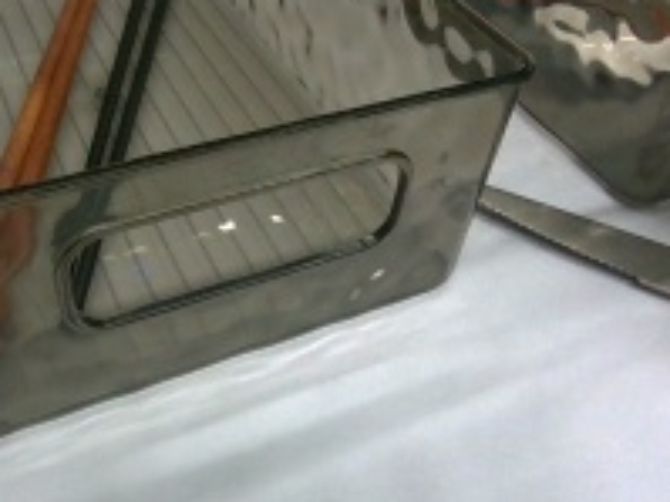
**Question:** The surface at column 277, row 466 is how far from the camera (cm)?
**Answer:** 18.1

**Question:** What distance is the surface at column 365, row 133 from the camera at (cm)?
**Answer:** 16.1

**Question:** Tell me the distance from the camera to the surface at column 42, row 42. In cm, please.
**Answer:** 29.4

